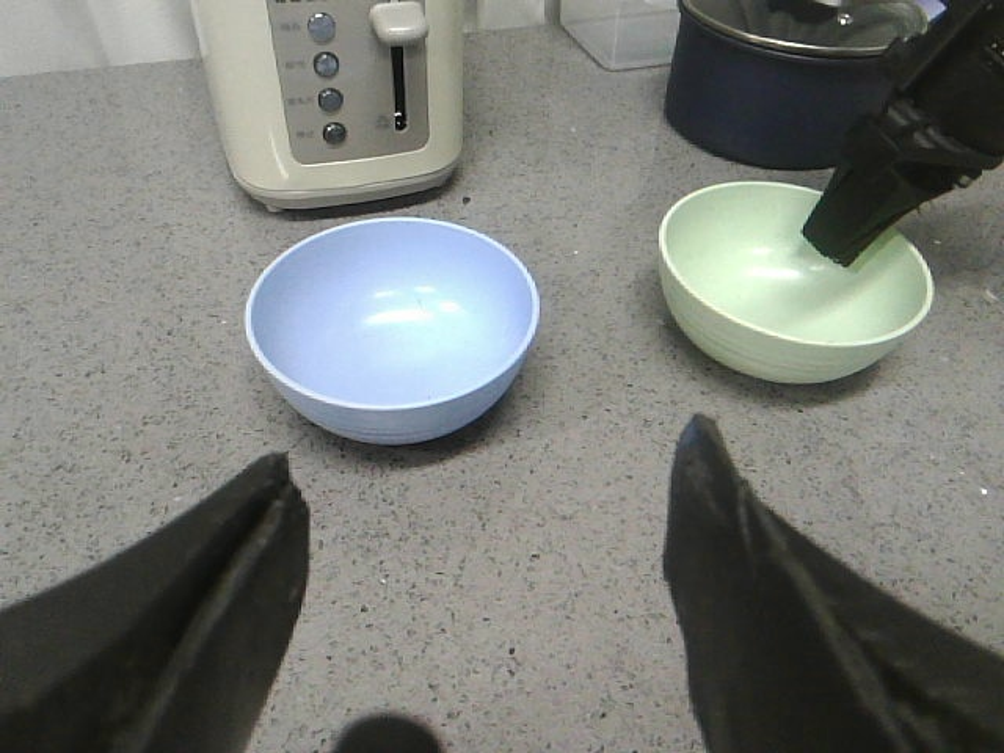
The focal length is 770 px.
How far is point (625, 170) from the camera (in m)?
0.55
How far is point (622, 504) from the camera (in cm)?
34.5
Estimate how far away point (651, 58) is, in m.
0.67
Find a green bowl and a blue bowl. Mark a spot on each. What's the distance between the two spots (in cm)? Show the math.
Green bowl: pixel (786, 314), depth ≈ 43.7 cm
Blue bowl: pixel (392, 325), depth ≈ 40.7 cm
Difference in the image plane ≈ 21.9 cm
Depth difference = 43.7 - 40.7 = 3.0 cm
Straight-line distance = √(difference in the image plane² + depth difference²) = √(21.9² + 3.0²) = 22.1 cm
